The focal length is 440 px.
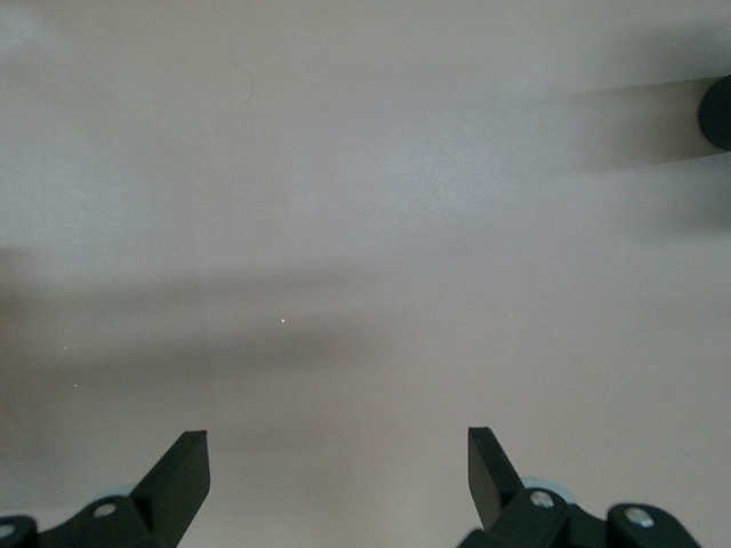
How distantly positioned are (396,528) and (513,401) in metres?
0.26

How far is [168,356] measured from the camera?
620 mm

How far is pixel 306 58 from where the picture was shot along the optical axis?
56.0 centimetres

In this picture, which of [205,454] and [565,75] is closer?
[205,454]

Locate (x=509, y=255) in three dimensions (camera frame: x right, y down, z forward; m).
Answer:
(0.189, -0.028, 0.591)

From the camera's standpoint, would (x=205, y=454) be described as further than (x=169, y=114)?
No

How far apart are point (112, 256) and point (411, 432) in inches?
19.01

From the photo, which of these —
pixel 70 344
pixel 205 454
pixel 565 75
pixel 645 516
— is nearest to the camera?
pixel 645 516

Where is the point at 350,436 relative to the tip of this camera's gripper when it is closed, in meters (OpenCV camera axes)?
(-0.015, 0.171, 0.468)

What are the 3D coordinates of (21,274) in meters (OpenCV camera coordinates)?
(-0.481, -0.002, 0.606)

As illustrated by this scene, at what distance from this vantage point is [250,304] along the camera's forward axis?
607mm

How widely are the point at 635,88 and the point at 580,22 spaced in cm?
10.9

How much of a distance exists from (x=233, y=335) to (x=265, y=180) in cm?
21.6

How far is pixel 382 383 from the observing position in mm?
619

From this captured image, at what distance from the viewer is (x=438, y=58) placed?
0.56m

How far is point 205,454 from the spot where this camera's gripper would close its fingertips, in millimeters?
59

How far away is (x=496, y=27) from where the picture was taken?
551 millimetres

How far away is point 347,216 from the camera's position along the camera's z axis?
588 millimetres

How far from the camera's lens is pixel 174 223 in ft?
1.95

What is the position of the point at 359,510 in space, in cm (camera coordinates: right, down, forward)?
(-1.4, 34.7, 64.8)

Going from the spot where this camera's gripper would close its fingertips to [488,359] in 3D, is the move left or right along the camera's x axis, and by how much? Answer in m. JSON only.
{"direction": "right", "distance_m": 0.177}

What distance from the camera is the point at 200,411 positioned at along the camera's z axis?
63.0 cm

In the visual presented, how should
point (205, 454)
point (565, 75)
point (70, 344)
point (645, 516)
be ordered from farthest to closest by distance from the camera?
1. point (70, 344)
2. point (565, 75)
3. point (205, 454)
4. point (645, 516)

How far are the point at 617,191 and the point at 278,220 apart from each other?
44.9cm

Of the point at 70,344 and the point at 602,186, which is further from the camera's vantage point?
the point at 70,344

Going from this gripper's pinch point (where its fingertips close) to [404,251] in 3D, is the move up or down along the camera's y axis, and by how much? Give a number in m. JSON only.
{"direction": "up", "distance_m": 0.092}

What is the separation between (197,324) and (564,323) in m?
0.51
